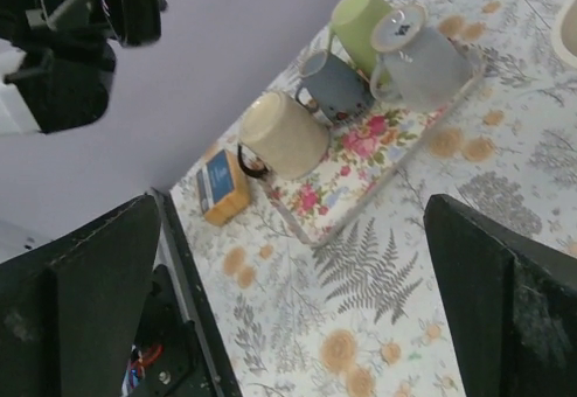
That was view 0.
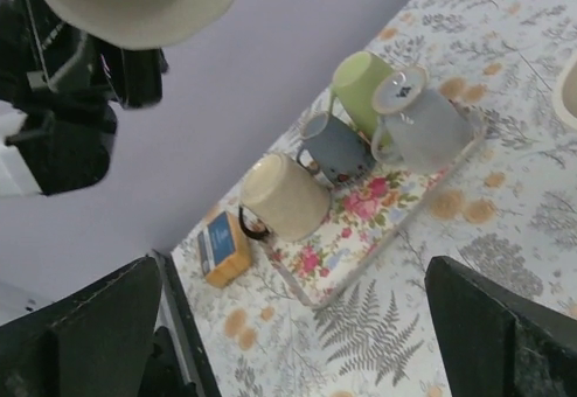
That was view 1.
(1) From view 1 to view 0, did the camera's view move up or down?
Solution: down
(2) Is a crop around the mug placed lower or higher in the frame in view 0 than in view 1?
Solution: higher
